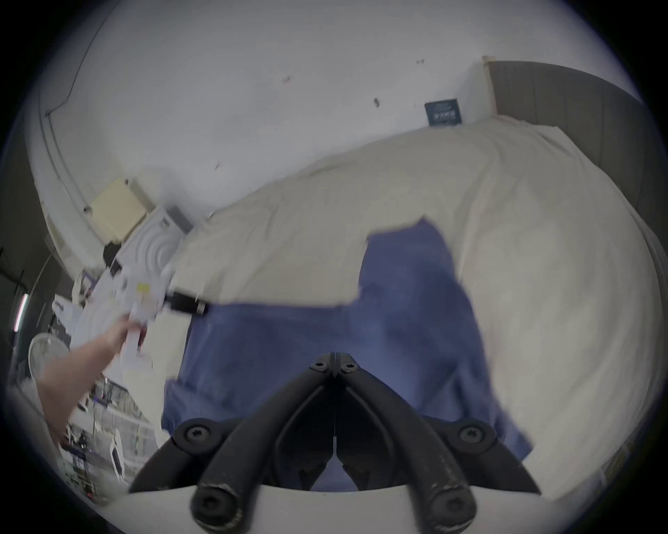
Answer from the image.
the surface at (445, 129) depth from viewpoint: 625 mm.
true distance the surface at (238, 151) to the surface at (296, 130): 378 mm.
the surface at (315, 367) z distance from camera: 91 mm.
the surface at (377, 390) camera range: 69 mm.
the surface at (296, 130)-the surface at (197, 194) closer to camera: The surface at (296, 130).
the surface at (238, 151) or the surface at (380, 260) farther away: The surface at (238, 151).
